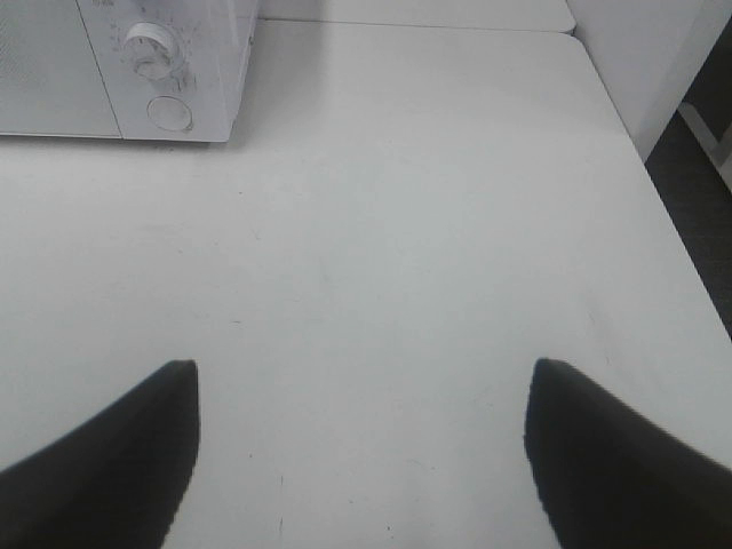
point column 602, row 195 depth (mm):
517
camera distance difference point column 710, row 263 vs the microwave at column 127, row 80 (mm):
997
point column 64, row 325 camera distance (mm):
398
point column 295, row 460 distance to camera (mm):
346
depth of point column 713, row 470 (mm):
78
